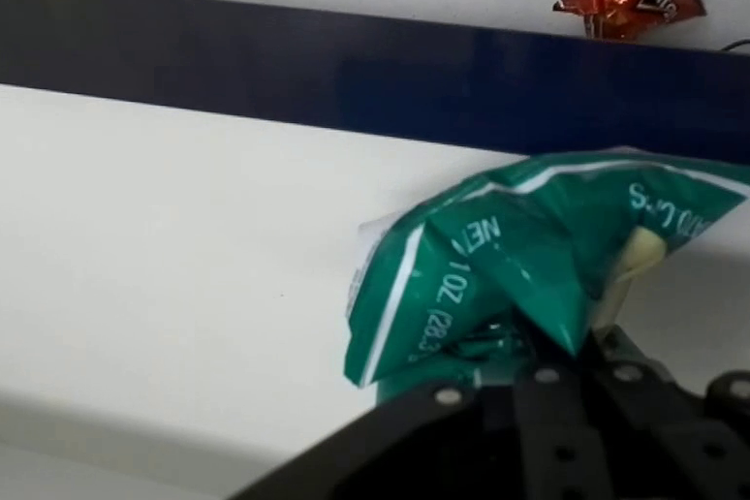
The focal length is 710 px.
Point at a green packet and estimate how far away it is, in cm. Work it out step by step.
Pixel: (504, 249)
Edge pixels: (512, 164), (577, 353)
Size in the image = √((577 - 512)² + (353 - 164)²) = 200 px
Real size ≈ 4.1 cm
Depth = focal length · real size / size in the image = 710 · 4.1 / 200 = 14.6 cm
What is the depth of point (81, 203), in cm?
27.3
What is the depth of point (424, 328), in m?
0.146
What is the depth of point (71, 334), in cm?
34.3
